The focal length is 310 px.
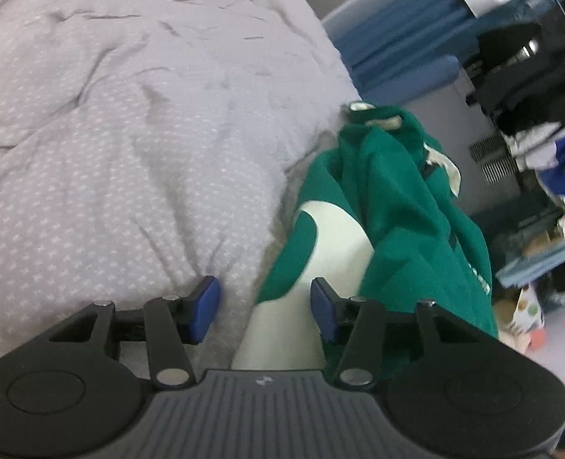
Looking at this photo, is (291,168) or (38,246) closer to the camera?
(38,246)

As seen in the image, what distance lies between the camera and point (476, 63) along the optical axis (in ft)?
4.620

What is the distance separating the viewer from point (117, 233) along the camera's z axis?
0.470 ft

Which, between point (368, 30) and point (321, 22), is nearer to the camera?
point (321, 22)

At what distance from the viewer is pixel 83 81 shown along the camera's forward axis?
0.507 feet

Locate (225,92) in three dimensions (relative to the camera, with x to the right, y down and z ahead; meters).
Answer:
(-0.052, -0.126, 0.264)

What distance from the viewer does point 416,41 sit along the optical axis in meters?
1.680

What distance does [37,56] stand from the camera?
12.6 centimetres

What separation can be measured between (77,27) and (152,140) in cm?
11.9

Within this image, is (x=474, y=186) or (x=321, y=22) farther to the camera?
(x=474, y=186)

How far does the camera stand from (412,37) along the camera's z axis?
1.678 m

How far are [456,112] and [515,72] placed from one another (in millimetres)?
1021

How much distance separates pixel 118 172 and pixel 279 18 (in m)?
0.499

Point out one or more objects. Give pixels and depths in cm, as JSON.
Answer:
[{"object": "bed", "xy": [100, 159], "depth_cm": 15.1}]

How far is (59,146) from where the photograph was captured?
0.132 metres

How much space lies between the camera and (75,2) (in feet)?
0.527

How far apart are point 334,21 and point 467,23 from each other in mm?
1097

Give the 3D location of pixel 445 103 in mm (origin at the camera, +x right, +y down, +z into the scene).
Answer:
(1210, -899, 1925)
